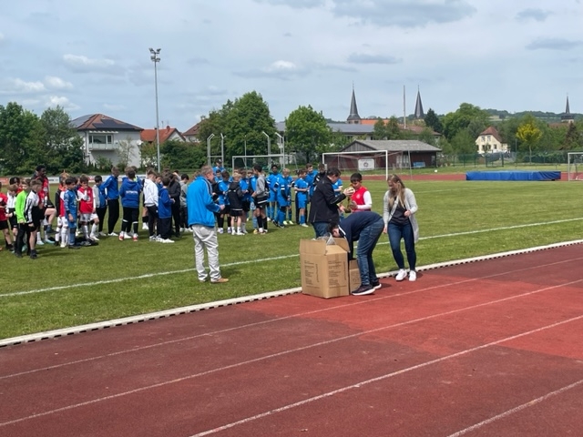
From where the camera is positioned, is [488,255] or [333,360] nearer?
[333,360]

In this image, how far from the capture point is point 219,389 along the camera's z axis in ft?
21.8

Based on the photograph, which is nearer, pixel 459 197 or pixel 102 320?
pixel 102 320

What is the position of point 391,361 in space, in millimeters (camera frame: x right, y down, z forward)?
(1007, 1449, 7320)

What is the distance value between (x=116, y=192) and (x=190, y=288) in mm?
8348

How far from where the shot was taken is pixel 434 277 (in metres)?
12.4

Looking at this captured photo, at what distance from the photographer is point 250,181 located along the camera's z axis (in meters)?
20.6

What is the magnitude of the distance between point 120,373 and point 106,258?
8634 millimetres

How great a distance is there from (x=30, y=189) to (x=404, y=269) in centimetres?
842

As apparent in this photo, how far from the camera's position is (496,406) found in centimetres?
595

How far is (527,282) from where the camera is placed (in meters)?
11.6

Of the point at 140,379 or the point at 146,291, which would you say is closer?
the point at 140,379

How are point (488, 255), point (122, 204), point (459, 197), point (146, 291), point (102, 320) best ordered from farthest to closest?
point (459, 197), point (122, 204), point (488, 255), point (146, 291), point (102, 320)

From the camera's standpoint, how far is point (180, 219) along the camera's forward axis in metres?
20.7

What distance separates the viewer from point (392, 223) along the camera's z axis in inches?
470

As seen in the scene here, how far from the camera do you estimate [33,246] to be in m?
15.7

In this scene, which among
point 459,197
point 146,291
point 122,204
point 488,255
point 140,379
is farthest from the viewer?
point 459,197

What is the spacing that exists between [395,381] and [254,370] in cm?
143

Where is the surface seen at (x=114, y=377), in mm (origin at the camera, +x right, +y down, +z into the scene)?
(-1748, 1568, 7152)

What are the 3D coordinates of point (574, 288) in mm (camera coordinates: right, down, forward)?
(4298, 1059, 11016)

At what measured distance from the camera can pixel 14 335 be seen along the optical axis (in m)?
8.91

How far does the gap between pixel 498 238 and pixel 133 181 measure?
30.6ft

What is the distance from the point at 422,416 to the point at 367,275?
17.3 feet
